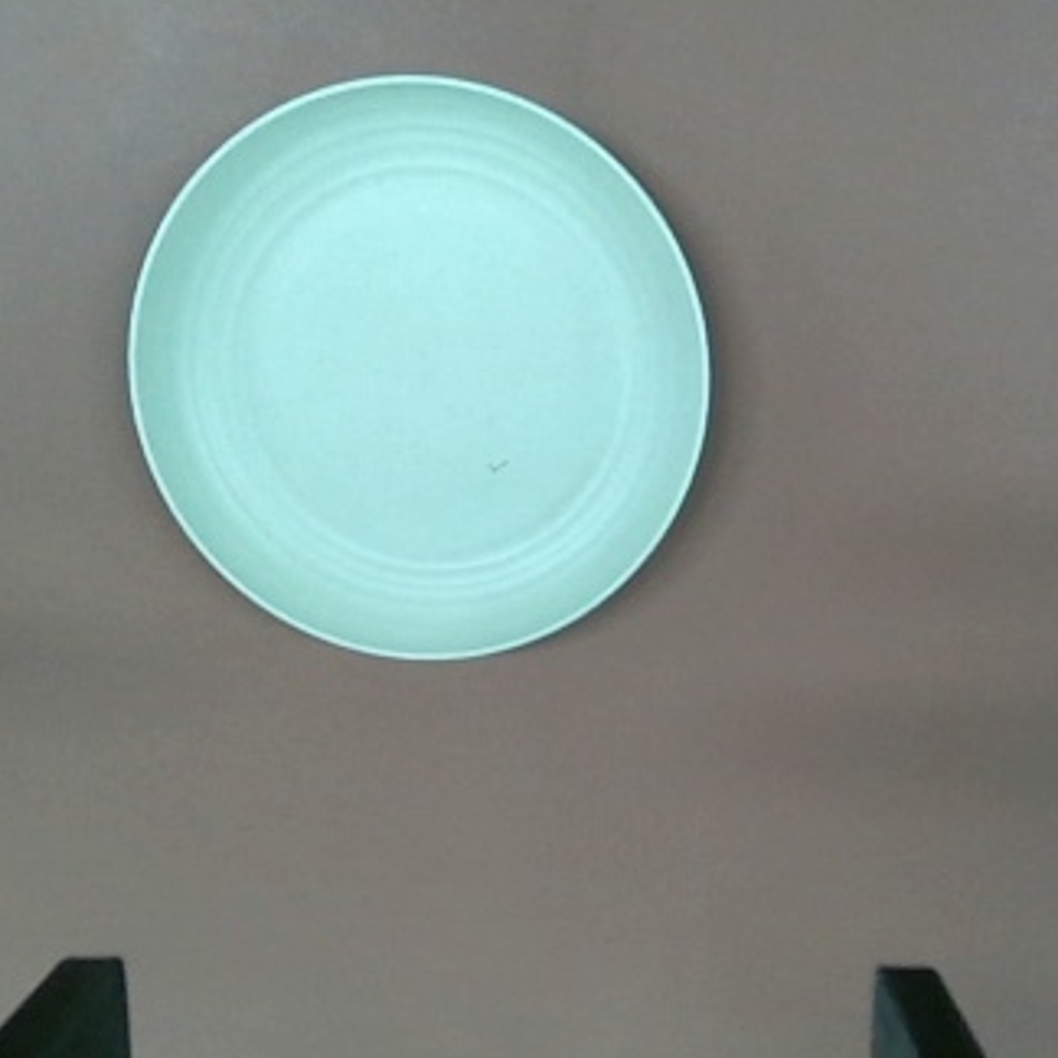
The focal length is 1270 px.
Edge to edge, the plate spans 9.0 inches.
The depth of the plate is 20.0 inches.
